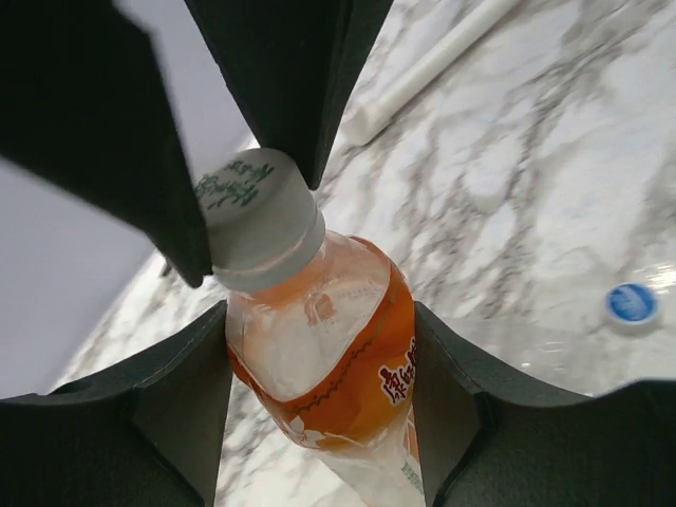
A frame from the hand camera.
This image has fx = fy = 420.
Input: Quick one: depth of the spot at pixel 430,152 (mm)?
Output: 414 millimeters
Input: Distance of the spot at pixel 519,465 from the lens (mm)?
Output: 58 millimeters
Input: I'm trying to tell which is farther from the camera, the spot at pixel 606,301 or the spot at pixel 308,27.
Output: the spot at pixel 606,301
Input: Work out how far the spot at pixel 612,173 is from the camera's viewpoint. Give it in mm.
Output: 308 millimeters
